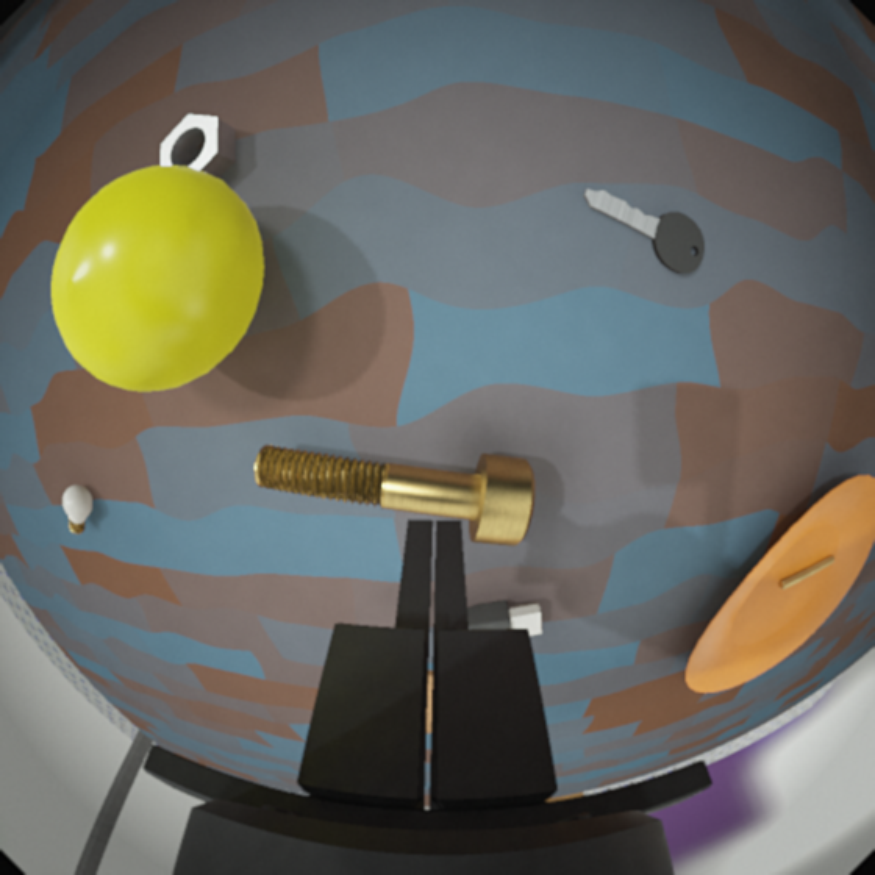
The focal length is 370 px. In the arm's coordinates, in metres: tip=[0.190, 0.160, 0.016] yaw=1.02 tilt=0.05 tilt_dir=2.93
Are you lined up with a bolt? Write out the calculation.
Bolt: at (413, 488)
Where the gripper would land: (435, 505)
Gap right in the image ≈ -0.008 m
Gap up in the image ≈ 0.005 m
Image right, in the arm's axes = (cos(yaw), sin(yaw)) = (cos(1.02), sin(1.02)) = (0.523, 0.852)
Image up, in the arm's axes = (-sin(yaw), cos(yaw)) = (-0.852, 0.523)
Move = gap right × image right + gap up × image up = -0.008 × (0.523, 0.852) + 0.005 × (-0.852, 0.523) = (-0.008, -0.004) m
Target = tip + move = (0.190, 0.160) + (-0.008, -0.004) = (0.182, 0.156) m
Length of the move = √((-0.008)² + (-0.004)²) = 0.009 m
Lined up (within 0.02 m)? 0.009 < 0.02, so yes
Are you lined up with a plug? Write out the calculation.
Plug: at (505, 616)
Where the gripper would land: (435, 505)
Gap right in the image ≈ 0.032 m
Gap up in the image ≈ -0.066 m
Image right, in the arm's axes = (cos(yaw), sin(yaw)) = (cos(1.02), sin(1.02)) = (0.523, 0.852)
Image up, in the arm's axes = (-sin(yaw), cos(yaw)) = (-0.852, 0.523)
Move = gap right × image right + gap up × image up = 0.032 × (0.523, 0.852) + (-0.066) × (-0.852, 0.523) = (0.073, -0.007) m
Target = tip + move = (0.190, 0.160) + (0.073, -0.007) = (0.263, 0.153) m
Length of the move = √(0.073² + (-0.007)²) = 0.073 m
Lined up (within 0.02 m)? 0.073 ≥ 0.02, so no
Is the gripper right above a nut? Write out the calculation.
Nut: at (192, 138)
Where the gripper would land: (435, 505)
Gap right in the image ≈ -0.094 m
Gap up in the image ≈ 0.131 m
Image right, in the arm's axes = (cos(yaw), sin(yaw)) = (cos(1.02), sin(1.02)) = (0.523, 0.852)
Image up, in the arm's axes = (-sin(yaw), cos(yaw)) = (-0.852, 0.523)
Move = gap right × image right + gap up × image up = -0.094 × (0.523, 0.852) + 0.131 × (-0.852, 0.523) = (-0.161, -0.012) m
Target = tip + move = (0.190, 0.160) + (-0.161, -0.012) = (0.029, 0.148) m
Length of the move = √((-0.161)² + (-0.012)²) = 0.161 m
Lined up (within 0.02 m)? 0.161 ≥ 0.02, so no
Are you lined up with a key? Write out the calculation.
Key: at (661, 230)
Where the gripper would land: (435, 505)
Gap right in the image ≈ 0.074 m
Gap up in the image ≈ 0.095 m
Image right, in the arm's axes = (cos(yaw), sin(yaw)) = (cos(1.02), sin(1.02)) = (0.523, 0.852)
Image up, in the arm's axes = (-sin(yaw), cos(yaw)) = (-0.852, 0.523)
Move = gap right × image right + gap up × image up = 0.074 × (0.523, 0.852) + 0.095 × (-0.852, 0.523) = (-0.042, 0.113) m
Target = tip + move = (0.190, 0.160) + (-0.042, 0.113) = (0.148, 0.273) m
Length of the move = √((-0.042)² + 0.113²) = 0.121 m
Lined up (within 0.02 m)? 0.121 ≥ 0.02, so no
